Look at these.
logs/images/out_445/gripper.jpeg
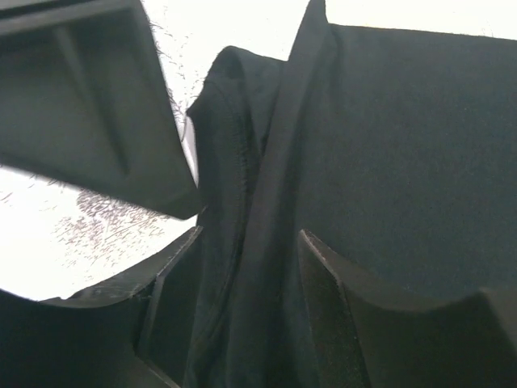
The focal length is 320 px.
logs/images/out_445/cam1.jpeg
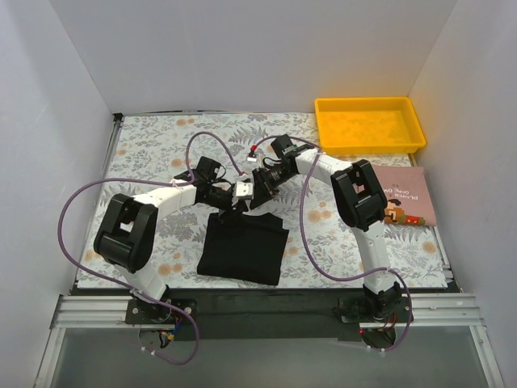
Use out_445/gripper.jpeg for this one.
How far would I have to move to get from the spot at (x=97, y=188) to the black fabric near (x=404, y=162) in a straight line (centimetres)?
About 15.6 cm
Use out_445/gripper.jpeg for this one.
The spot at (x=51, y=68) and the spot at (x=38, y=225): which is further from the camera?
The spot at (x=38, y=225)
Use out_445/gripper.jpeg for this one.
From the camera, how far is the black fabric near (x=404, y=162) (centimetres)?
About 17.7 cm
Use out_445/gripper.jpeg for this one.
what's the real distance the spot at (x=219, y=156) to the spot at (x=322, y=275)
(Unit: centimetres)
About 10.5 cm
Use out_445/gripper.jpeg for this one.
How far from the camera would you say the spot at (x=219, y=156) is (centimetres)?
About 18.1 cm
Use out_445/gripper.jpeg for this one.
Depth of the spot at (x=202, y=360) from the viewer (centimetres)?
About 17.2 cm
